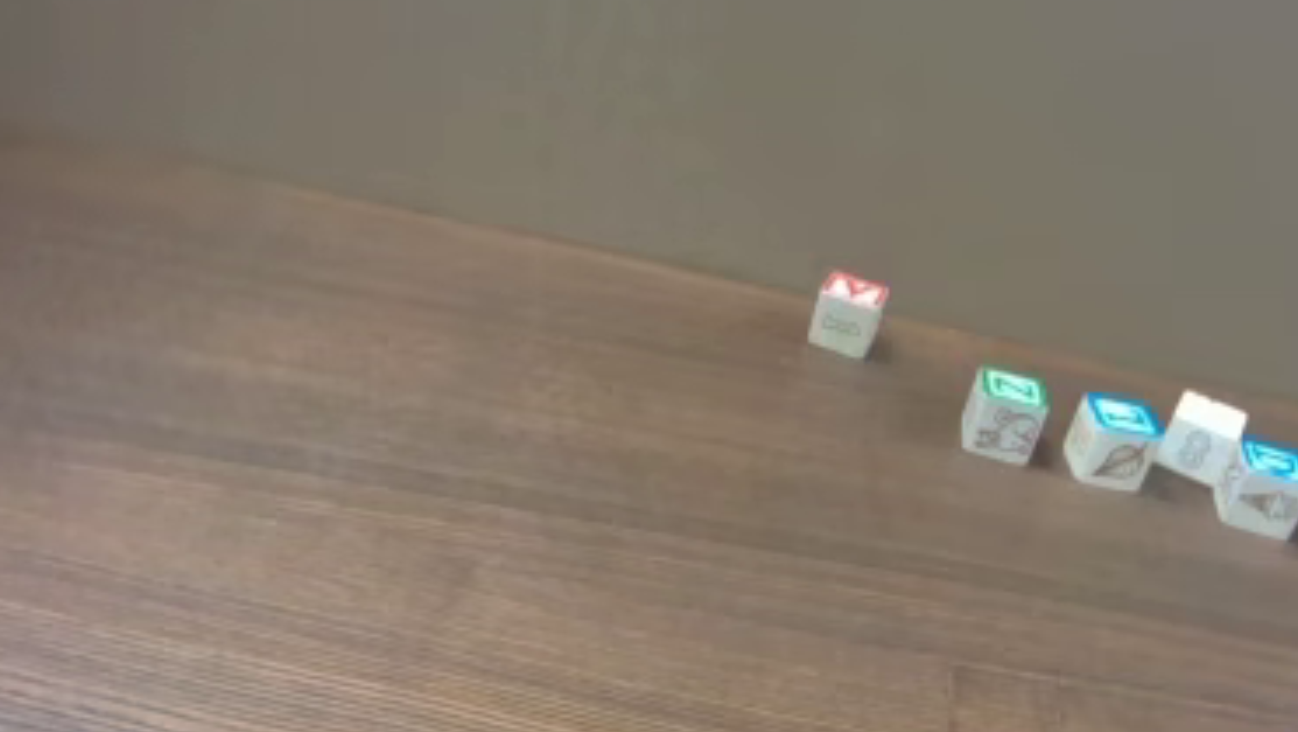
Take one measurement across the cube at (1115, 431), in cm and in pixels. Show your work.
Actual size ~ 4.1 cm
Endpoints: (1095, 486), (1127, 400)
Apparent size = sqrt((1127 - 1095)**2 + (486 - 400)**2) = 92 px
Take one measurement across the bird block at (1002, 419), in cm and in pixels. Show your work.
Actual size ~ 3.9 cm
Endpoints: (990, 457), (1018, 374)
Apparent size = sqrt((1018 - 990)**2 + (457 - 374)**2) = 88 px
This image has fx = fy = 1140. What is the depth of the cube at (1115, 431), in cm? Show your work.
Depth = focal length * actual size / apparent size = 1140 * 4.1 / 92 = 50.8 cm
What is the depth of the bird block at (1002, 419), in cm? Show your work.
Depth = focal length * actual size / apparent size = 1140 * 3.9 / 88 = 50.5 cm
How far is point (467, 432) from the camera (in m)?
0.45
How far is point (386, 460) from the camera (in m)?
0.42
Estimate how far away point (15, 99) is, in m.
0.61
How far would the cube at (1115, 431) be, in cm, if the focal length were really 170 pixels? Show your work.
Depth = focal length * actual size / apparent size = 170 * 4.1 / 92 = 7.6 cm
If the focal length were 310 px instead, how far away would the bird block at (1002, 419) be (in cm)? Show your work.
Depth = focal length * actual size / apparent size = 310 * 3.9 / 88 = 13.7 cm
